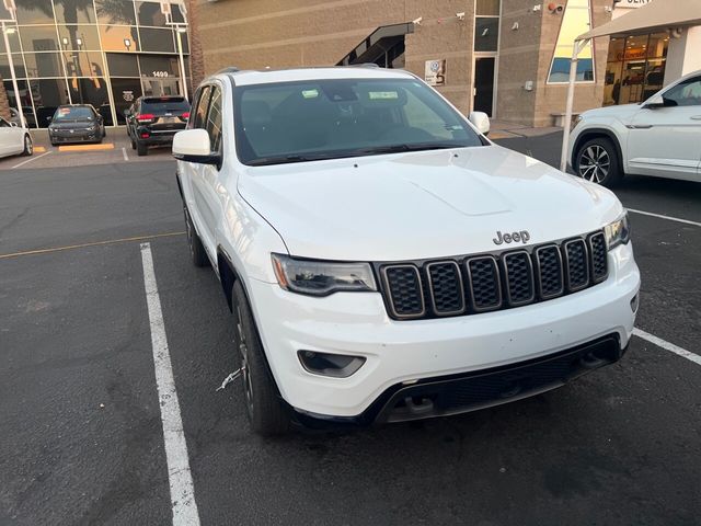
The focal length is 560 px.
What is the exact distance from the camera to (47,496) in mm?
2588

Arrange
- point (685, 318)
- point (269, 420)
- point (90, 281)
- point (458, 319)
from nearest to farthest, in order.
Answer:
point (458, 319)
point (269, 420)
point (685, 318)
point (90, 281)

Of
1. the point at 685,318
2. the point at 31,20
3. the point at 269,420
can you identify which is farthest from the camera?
the point at 31,20

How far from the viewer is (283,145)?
11.5 feet

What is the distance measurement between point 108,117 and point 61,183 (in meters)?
19.1

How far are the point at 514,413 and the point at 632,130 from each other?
6187 millimetres

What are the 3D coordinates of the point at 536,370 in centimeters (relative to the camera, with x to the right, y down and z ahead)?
(80, 46, 240)

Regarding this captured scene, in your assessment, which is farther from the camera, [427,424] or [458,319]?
[427,424]

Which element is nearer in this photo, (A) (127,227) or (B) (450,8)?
(A) (127,227)

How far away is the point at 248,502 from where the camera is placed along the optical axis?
98.7 inches

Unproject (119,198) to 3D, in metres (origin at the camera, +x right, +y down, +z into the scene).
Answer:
(-4.13, -1.15, 10.00)

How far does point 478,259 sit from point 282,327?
86cm

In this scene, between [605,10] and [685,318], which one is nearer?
[685,318]

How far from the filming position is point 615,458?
270cm

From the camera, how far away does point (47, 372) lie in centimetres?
376

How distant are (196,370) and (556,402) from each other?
2.25m

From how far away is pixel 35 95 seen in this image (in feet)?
90.3

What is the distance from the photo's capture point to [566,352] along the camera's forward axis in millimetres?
2422

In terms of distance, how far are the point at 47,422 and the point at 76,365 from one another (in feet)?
2.31

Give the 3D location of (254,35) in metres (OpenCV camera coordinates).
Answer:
(-4.84, -11.47, 28.16)

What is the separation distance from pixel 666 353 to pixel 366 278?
8.18ft

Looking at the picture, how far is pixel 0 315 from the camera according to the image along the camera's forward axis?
4770 mm

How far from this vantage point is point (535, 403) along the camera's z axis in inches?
124
